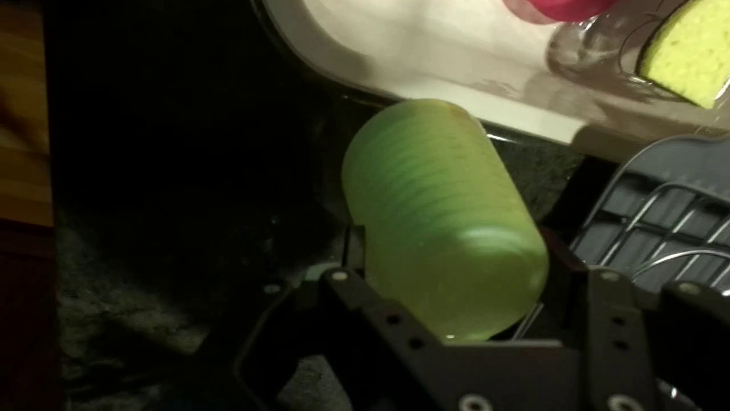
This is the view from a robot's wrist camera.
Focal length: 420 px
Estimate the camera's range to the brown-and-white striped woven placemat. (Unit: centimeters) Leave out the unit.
Brown-and-white striped woven placemat not found.
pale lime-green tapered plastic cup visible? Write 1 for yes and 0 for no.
1
